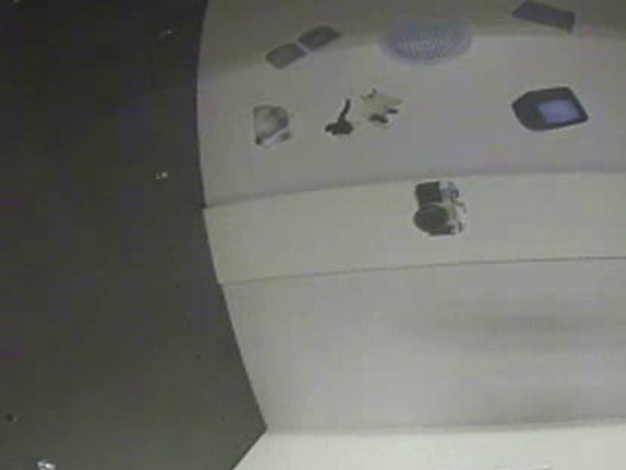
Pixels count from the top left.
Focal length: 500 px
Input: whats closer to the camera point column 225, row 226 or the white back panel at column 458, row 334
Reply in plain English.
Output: Between point column 225, row 226 and the white back panel at column 458, row 334, the one that comes first in depth is the white back panel at column 458, row 334.
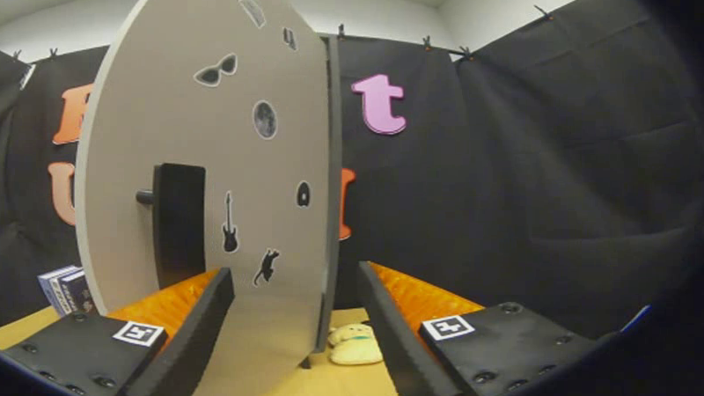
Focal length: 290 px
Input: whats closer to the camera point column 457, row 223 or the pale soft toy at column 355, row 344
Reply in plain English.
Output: Between point column 457, row 223 and the pale soft toy at column 355, row 344, the one that comes first in depth is the pale soft toy at column 355, row 344.
